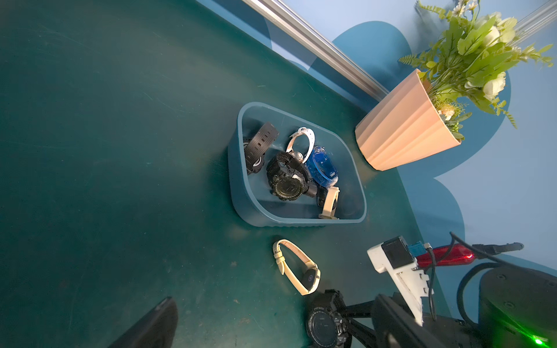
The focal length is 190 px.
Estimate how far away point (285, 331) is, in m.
0.24
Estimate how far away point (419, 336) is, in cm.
6.7
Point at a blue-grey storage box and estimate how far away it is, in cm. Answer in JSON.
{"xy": [260, 207], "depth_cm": 21.0}
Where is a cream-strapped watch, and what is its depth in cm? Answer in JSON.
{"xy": [306, 286], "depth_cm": 26.4}
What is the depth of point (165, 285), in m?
0.19
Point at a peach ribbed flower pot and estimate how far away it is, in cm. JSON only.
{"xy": [403, 132], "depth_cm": 45.4}
